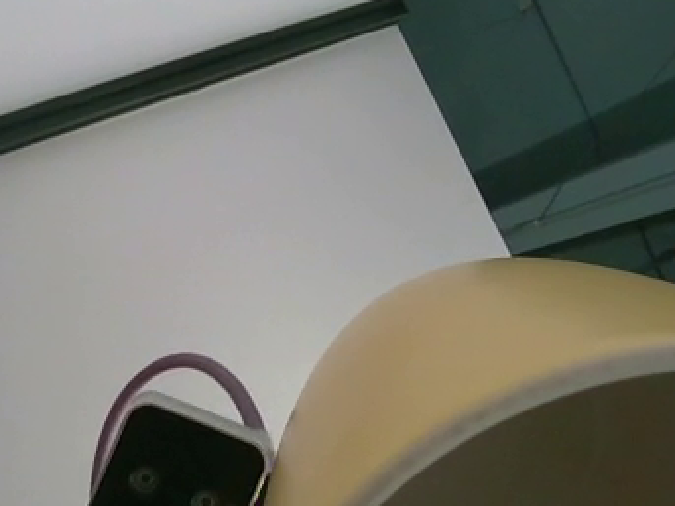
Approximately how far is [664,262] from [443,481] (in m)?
2.47

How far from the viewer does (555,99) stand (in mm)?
2417

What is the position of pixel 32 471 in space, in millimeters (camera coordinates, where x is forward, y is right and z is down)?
(699, -289, 207)

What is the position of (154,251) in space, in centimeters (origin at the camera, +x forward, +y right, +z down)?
(78.7, -19.0, -0.2)

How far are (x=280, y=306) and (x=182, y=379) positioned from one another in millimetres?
135

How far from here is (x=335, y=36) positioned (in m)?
0.88

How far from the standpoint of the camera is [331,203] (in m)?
0.88

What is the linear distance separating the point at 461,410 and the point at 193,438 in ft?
0.49

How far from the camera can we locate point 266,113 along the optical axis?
2.818 ft

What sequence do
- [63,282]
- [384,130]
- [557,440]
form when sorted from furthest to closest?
[384,130]
[63,282]
[557,440]

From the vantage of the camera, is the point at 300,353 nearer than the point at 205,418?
No

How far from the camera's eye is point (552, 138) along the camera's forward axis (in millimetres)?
2478

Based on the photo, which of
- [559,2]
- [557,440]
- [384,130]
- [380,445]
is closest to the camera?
[380,445]

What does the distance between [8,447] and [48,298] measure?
14.7cm

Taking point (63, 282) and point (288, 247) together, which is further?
point (288, 247)

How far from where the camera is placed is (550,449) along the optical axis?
15.6cm

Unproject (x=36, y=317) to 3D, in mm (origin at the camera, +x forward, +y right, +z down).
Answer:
(726, -294, 63)

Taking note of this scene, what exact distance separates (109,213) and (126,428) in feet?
1.98

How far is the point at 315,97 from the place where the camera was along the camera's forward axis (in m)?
0.89

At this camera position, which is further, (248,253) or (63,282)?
(248,253)

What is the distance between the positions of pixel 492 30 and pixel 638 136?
1.866 feet

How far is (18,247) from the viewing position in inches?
28.74

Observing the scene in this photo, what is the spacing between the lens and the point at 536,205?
2609 mm
